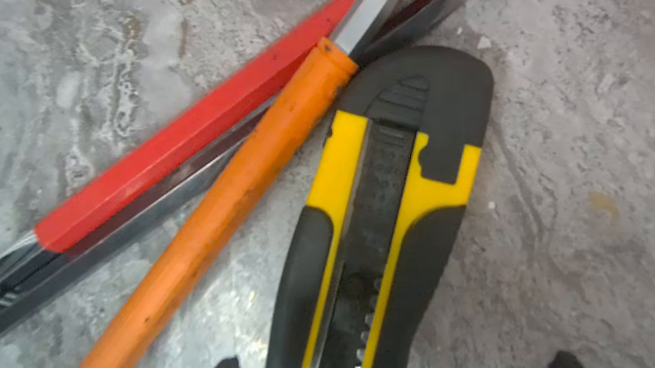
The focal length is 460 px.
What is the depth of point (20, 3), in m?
0.140
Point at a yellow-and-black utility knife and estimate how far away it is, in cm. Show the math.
Pixel: (387, 199)
Edges: (282, 274), (420, 319)
Size in the image = √((420 - 282)² + (319 - 274)²) = 145 px
Physical size ≈ 3.5 cm
Depth = focal length · physical size / size in the image = 460 · 3.5 / 145 = 11.1 cm
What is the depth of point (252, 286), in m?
0.131
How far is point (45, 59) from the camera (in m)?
0.139
